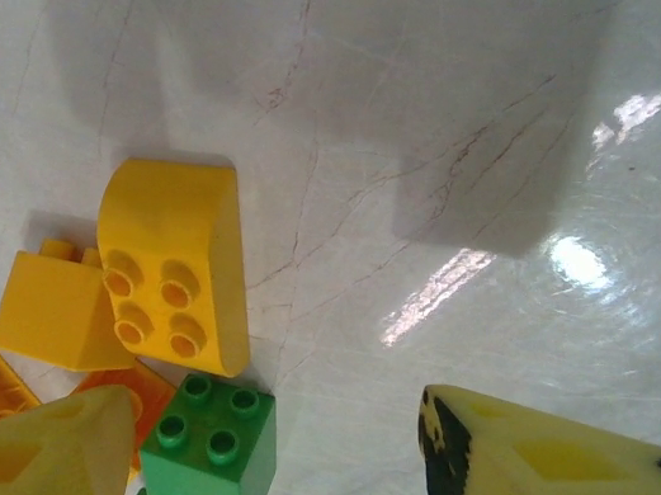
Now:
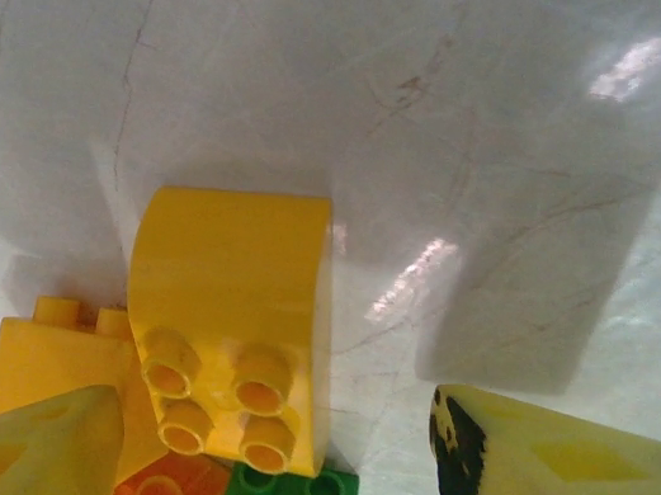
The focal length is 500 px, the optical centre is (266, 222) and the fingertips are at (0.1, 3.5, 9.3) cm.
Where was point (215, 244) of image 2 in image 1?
[155, 194]
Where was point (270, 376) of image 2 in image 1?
[184, 282]
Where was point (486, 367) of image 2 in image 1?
[349, 298]
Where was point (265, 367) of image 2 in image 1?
[180, 275]
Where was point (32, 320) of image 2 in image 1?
[37, 254]
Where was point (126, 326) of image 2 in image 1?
[97, 254]
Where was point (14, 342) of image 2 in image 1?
[22, 270]
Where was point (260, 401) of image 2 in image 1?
[178, 301]
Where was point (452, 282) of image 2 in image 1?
[318, 231]
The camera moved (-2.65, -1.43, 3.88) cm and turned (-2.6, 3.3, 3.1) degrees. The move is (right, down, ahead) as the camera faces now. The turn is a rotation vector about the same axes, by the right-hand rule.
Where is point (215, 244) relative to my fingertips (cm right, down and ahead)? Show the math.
Match in image 1: (155, 194)
Lens distortion: small
With the camera's turn undone = (155, 194) rotated by (2.6, -3.3, -3.1) degrees = (122, 178)
Shift in x = 122 - 215 = -93 px
Pixels from centre = 122 - 266 = -144 px
Depth = (focal length × move right - pixels from centre × move ahead) / shift = (500 × (-2.65) - (-144) × 3.88) / (-93) = (-1325 - (-558.72)) / (-93) = -766.28 / (-93) = 8.2 cm
Right of the camera = (x - centre x) × depth / focal length = (215 - 266) × 8.2 / 500 = -0.8 cm
Down from the camera = (y - centre y) × depth / focal length = (244 - 222) × 8.2 / 500 = 0.4 cm
Offset = (right, down, depth) - fingertips = (-0.8, 0.4, 8.2) - (0.1, 3.5, 9.3) = (-0.9, -3.1, -1.1) cm
Would the fingertips close on that exact spot? no
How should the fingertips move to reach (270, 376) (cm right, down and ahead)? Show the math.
Match in image 1: (184, 282)
Lens distortion: small
With the camera's turn undone = (184, 282) rotated by (2.6, -3.3, -3.1) degrees = (157, 265)
Shift in x = 157 - 270 = -113 px
Pixels from centre = 157 - 266 = -109 px
Depth = (focal length × move right - pixels from centre × move ahead) / shift = (500 × (-2.65) - (-109) × 3.88) / (-113) = (-1325 - (-422.92)) / (-113) = -902.08 / (-113) = 8.0 cm
Right of the camera = (x - centre x) × depth / focal length = (270 - 266) × 8.0 / 500 = 0.1 cm
Down from the camera = (y - centre y) × depth / focal length = (376 - 222) × 8.0 / 500 = 2.5 cm
Offset = (right, down, depth) - fingertips = (0.1, 2.5, 8.0) - (0.1, 3.5, 9.3) = (0.0, -1.0, -1.3) cm
Would the fingertips close on that exact spot? maybe
